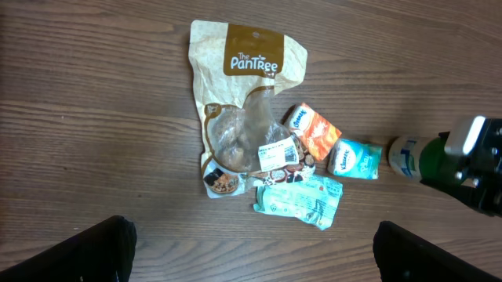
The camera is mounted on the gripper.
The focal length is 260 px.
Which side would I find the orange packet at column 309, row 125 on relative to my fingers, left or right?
right
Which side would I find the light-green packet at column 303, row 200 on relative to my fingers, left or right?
right
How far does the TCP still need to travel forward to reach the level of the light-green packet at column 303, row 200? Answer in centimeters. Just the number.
20.5
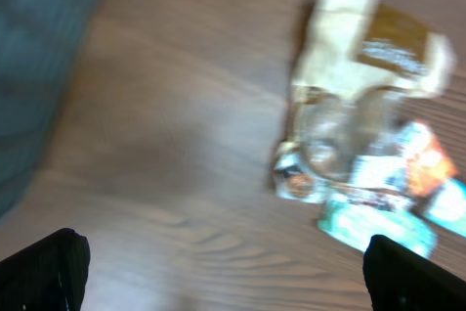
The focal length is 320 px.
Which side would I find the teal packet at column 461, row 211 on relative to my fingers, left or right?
right
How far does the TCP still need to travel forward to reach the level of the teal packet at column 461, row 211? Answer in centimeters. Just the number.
20.6
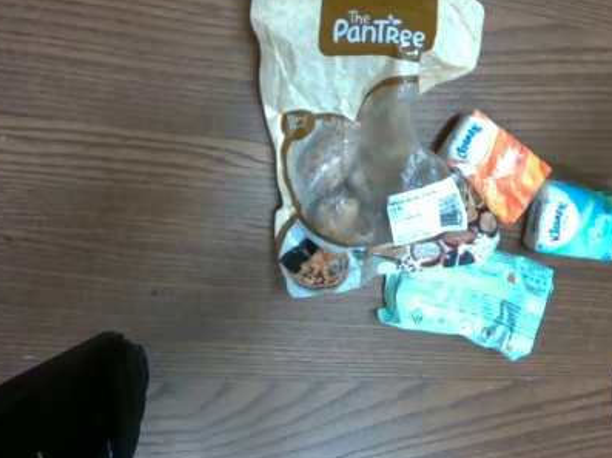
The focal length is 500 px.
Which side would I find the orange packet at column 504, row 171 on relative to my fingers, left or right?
right
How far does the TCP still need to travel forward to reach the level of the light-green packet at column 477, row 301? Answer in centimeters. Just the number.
20.4
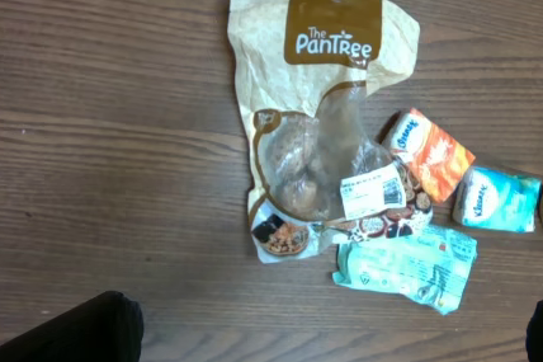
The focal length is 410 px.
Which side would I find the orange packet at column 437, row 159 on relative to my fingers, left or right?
right
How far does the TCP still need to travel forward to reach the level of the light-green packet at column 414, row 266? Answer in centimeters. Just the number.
20.7
